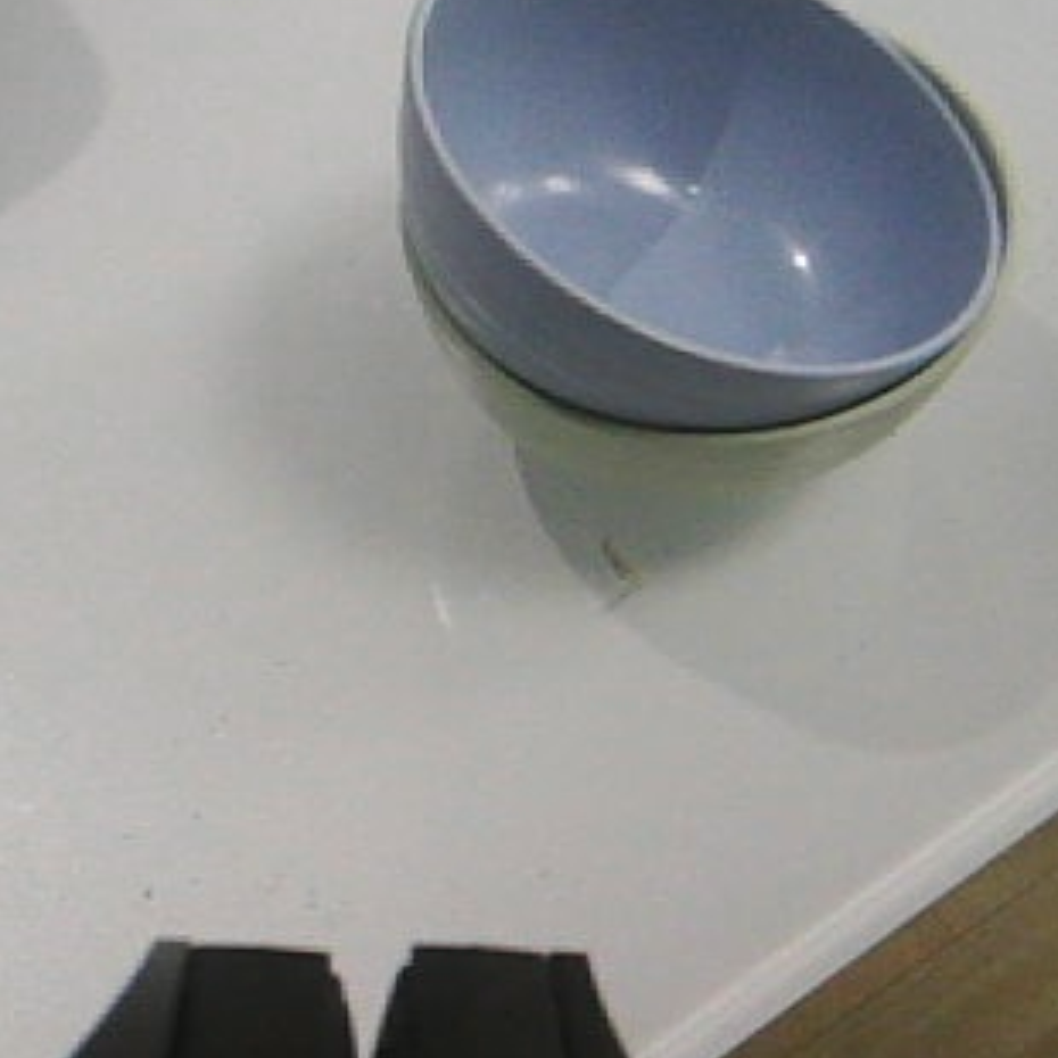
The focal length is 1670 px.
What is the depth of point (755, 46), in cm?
40.1
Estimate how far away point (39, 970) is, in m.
0.35
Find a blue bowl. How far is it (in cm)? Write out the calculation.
Pixel: (691, 199)
Endpoints: (404, 187), (991, 187)
Size in pixels = 991 − 404 = 587 px
Physical size ≈ 13.2 cm
Depth = focal length × physical size ÷ size in pixels = 1670 × 13.2 ÷ 587 = 37.6 cm
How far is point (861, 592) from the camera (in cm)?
38.5
